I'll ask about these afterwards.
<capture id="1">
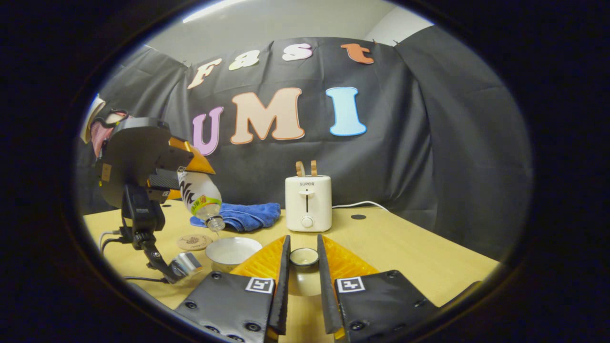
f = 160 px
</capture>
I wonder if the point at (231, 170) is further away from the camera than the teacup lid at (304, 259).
Yep
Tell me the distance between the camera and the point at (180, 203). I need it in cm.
71.9 centimetres
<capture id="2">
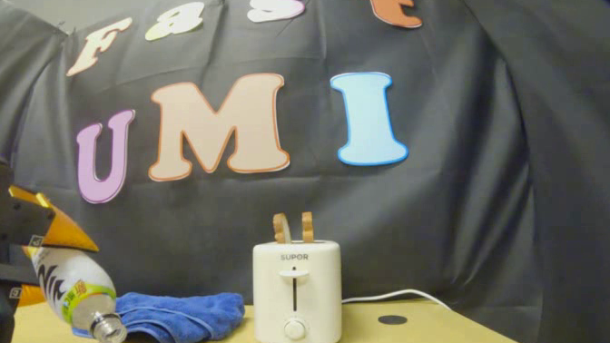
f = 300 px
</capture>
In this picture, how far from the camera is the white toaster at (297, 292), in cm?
38.1 centimetres
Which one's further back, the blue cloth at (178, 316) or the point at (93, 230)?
The point at (93, 230)
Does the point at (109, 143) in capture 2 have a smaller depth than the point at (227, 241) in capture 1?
Nope
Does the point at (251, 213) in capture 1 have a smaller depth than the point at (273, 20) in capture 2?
Yep
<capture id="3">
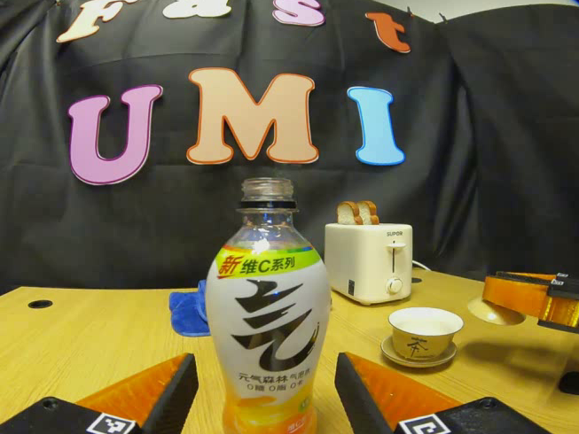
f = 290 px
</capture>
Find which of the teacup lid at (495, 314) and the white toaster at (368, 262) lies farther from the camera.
The white toaster
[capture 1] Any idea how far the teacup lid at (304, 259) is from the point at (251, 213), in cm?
39.4 centimetres
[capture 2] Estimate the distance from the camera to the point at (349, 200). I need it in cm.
74.1 centimetres
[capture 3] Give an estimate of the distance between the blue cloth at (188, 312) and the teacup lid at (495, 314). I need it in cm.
49.3 centimetres
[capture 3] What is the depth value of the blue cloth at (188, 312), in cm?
47.8 centimetres
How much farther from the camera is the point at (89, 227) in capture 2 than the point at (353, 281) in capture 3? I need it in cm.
17.7 centimetres
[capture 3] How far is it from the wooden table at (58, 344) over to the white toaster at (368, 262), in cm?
60.6 centimetres
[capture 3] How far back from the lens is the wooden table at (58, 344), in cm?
28.8 centimetres
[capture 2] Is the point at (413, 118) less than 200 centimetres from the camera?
Yep
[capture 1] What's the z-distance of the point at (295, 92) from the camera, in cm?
73.2 centimetres
